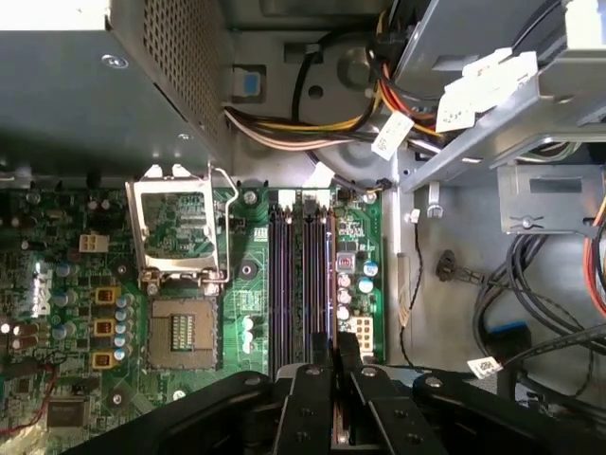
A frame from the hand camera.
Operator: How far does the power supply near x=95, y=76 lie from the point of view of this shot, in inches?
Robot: 4.3
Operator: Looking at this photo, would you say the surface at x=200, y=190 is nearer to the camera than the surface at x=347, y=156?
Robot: yes
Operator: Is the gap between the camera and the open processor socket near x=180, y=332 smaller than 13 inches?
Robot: yes
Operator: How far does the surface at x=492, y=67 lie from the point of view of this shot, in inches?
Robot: 4.5
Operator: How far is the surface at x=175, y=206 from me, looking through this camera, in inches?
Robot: 8.9
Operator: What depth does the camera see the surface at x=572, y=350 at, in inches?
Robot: 9.1
